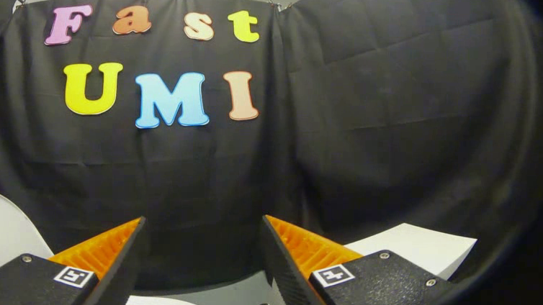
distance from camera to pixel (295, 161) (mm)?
1309 mm
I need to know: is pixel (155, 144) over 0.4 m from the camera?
yep
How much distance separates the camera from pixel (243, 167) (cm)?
121.6 cm
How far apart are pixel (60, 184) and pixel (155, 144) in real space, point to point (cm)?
52.7 cm
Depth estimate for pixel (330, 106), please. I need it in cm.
114.2 cm
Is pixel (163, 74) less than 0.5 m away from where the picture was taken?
nope
